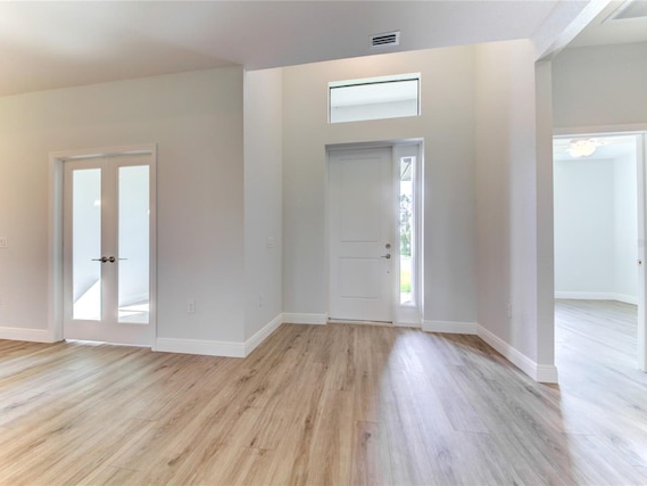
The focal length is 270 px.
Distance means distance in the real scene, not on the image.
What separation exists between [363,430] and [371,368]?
0.84m

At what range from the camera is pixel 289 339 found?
3.08m

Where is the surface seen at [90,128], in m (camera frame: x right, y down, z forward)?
(-2.51, -1.23, 2.79)

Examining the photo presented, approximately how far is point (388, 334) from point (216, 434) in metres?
2.27

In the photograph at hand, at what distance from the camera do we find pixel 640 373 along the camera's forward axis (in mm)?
2349

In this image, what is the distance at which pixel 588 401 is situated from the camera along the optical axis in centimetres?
194

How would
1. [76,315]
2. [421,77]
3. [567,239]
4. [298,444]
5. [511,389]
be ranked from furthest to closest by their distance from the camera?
1. [567,239]
2. [421,77]
3. [76,315]
4. [511,389]
5. [298,444]

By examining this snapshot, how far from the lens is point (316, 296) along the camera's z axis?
3.69 meters

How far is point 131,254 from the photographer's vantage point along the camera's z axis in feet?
9.21

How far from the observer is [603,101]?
250cm

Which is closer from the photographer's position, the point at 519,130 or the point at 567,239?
the point at 519,130

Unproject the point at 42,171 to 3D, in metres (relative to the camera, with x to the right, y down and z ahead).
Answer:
(-3.16, -0.80, 2.90)

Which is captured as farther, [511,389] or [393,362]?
[393,362]

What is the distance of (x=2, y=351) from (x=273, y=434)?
3209 mm

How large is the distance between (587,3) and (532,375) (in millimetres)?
2583

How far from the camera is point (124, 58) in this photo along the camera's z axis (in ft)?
7.88

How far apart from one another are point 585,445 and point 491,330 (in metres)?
1.54

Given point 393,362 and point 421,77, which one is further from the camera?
point 421,77

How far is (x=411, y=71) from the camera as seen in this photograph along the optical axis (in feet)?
11.5

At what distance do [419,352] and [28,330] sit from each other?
433cm

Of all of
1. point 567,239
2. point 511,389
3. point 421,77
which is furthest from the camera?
point 567,239

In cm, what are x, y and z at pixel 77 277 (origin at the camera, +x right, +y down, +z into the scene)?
(-277, 39, 293)

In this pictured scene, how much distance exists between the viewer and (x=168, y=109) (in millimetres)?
2675
